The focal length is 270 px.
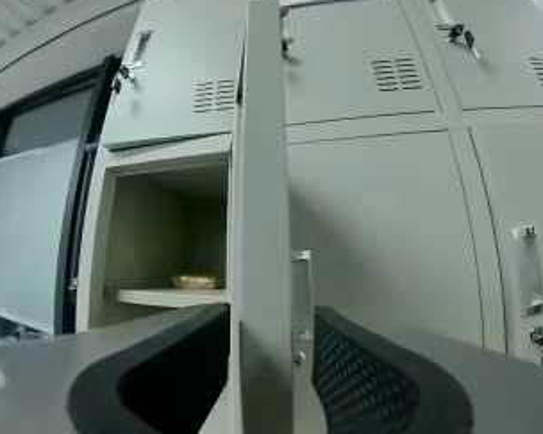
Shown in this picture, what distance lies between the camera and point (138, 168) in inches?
17.05

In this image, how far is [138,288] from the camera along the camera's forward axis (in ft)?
1.682

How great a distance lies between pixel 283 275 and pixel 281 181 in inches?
1.50

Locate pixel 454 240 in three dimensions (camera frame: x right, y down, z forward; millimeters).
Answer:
(224, 33, 295)

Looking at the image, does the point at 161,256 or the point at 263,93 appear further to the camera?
the point at 161,256

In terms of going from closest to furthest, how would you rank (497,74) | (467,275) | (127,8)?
(467,275)
(497,74)
(127,8)

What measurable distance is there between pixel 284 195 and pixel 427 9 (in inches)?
20.38

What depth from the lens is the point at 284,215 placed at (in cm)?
10.9

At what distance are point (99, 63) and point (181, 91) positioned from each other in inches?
71.04

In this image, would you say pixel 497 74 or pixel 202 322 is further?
pixel 497 74

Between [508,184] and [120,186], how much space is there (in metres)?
0.622

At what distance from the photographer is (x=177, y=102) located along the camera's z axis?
0.411 meters

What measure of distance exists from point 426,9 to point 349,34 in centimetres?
16.4

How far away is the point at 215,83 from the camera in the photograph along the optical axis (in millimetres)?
408

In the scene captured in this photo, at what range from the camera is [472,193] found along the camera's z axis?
298mm

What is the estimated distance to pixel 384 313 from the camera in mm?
299

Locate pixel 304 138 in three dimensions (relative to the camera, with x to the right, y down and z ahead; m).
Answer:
(0.046, -0.109, 0.362)

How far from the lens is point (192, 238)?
0.783 meters

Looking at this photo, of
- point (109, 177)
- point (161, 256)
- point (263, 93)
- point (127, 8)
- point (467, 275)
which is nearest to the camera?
point (263, 93)

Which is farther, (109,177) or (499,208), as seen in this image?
(109,177)

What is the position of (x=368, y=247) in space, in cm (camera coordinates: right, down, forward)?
(11.8, 3.8, 31.8)

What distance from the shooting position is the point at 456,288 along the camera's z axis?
0.285 metres

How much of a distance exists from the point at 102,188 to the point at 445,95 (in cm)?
57.4
